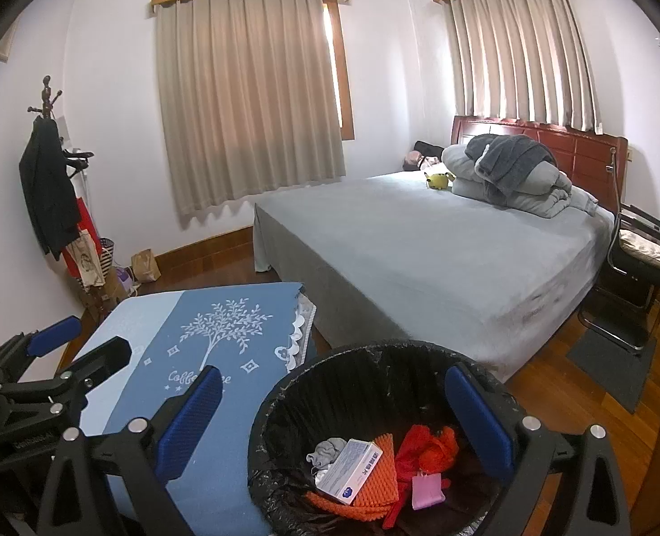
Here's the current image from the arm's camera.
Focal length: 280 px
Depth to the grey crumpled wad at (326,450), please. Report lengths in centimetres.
Estimated at 37.1 centimetres.
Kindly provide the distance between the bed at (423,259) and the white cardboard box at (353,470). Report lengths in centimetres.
The distance is about 59.9 centimetres.
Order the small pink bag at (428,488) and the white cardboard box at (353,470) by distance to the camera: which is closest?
I'd say the small pink bag.
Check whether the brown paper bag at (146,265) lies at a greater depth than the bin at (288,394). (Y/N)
Y
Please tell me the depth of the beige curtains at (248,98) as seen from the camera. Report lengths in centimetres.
Estimated at 189.1 centimetres.
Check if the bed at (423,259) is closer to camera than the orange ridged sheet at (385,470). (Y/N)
N
